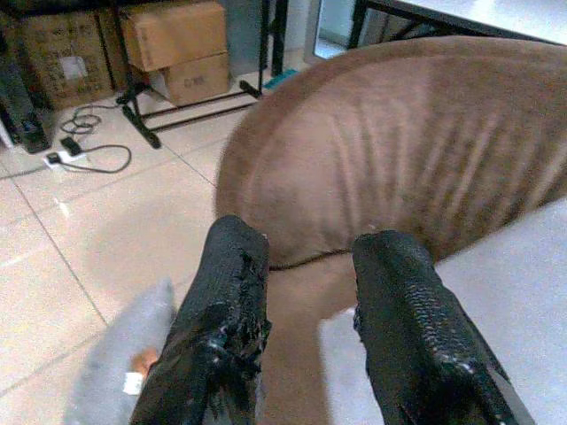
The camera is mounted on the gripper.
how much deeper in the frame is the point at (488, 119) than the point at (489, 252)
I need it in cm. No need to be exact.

16 cm

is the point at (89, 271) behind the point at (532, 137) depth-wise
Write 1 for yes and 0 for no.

1

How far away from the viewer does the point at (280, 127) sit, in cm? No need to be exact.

51 cm

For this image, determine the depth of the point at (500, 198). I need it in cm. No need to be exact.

53 cm

